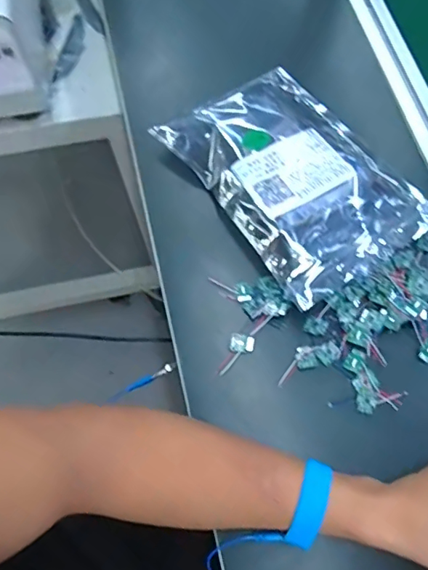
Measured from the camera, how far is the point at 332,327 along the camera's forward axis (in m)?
0.449

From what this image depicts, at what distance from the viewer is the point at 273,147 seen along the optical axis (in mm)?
492

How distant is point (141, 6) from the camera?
676mm

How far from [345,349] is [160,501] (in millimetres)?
205

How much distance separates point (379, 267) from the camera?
45.5cm

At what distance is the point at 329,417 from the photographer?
421 millimetres

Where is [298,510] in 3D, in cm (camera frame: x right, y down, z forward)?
(6.0, 15.9, 34.3)

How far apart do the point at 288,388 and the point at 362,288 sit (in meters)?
0.115

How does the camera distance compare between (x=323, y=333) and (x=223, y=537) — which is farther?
(x=323, y=333)

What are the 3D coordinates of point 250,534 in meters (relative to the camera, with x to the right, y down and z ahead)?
(0.028, 0.193, 0.376)

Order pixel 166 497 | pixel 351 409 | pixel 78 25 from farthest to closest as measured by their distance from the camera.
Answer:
pixel 78 25
pixel 351 409
pixel 166 497

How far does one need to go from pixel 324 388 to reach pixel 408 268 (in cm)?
14.2

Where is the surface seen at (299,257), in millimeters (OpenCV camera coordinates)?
(75, -24, 439)

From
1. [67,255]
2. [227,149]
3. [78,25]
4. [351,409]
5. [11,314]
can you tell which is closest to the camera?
[351,409]

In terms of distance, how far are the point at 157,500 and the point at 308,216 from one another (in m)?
0.280

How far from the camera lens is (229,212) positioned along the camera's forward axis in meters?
0.487

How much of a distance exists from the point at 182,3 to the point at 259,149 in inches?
12.18

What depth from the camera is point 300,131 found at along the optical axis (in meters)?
0.505

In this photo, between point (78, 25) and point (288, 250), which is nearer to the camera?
point (288, 250)

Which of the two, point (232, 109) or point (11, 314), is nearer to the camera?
point (232, 109)

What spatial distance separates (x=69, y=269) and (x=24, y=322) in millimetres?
478

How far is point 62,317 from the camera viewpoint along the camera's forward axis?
1.216 m

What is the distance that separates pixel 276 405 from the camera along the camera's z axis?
429 mm
